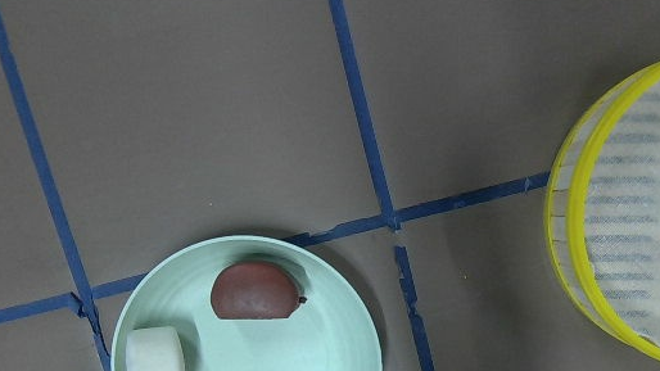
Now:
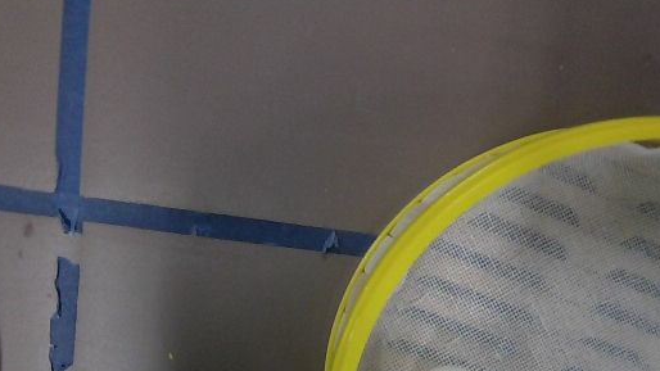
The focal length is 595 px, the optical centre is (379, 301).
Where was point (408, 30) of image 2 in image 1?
[530, 56]
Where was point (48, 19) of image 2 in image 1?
[352, 128]
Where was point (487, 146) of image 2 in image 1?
[593, 99]
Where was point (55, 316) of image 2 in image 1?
[401, 277]
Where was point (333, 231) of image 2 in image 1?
[526, 178]
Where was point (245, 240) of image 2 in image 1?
[483, 200]
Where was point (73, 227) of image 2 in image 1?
[396, 228]
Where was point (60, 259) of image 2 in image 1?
[395, 247]
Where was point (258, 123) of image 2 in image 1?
[470, 137]
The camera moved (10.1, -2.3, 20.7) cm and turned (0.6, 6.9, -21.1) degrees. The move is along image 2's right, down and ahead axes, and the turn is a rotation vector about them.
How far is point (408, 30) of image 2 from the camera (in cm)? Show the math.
Same point in image 1: (530, 56)
Lens distortion: small
With the camera's turn undone = (530, 56) rotated by (-0.6, -6.9, 21.1) degrees = (530, 126)
Parallax in x = 530 - 408 = 122 px
Pixels from centre = 530 - 379 = 151 px
Depth = (focal length * move right - pixels from centre * move ahead) / parallax = (595 * 10.1 - 151 * 20.7) / 122 = (6009.5 - 3125.7) / 122 = 2883.8 / 122 = 23.6 cm
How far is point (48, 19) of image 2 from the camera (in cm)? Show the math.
Same point in image 1: (352, 128)
Lens distortion: small
With the camera's turn undone = (352, 128) rotated by (-0.6, -6.9, 21.1) degrees = (345, 122)
Parallax in x = 345 - 48 = 297 px
Pixels from centre = 345 - 379 = -34 px
Depth = (focal length * move right - pixels from centre * move ahead) / parallax = (595 * 10.1 - (-34) * 20.7) / 297 = (6009.5 - (-703.8)) / 297 = 6713.3 / 297 = 22.6 cm
